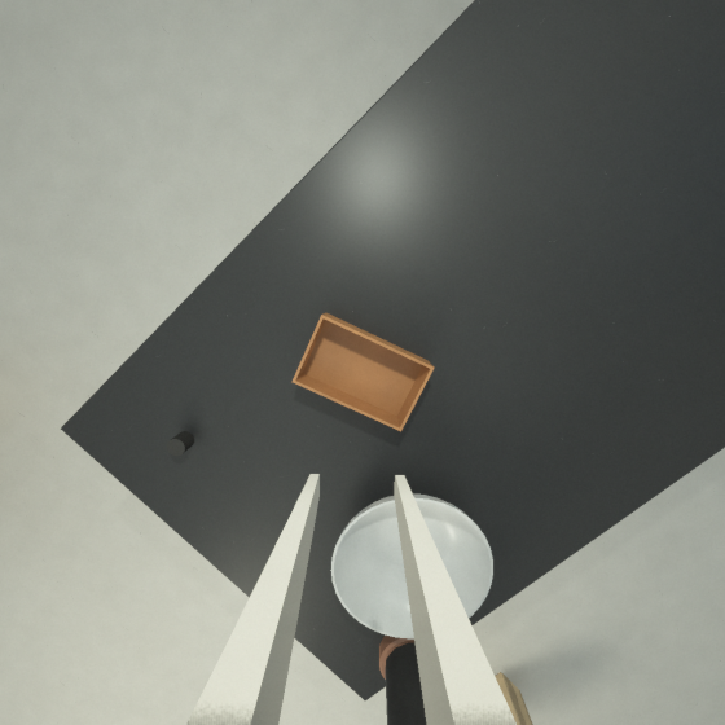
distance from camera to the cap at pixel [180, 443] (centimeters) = 38.5
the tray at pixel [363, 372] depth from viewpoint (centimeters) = 38.5
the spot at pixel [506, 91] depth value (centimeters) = 33.3
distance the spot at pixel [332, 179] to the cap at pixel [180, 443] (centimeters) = 33.1
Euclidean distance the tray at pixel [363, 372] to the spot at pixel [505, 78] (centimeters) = 32.3
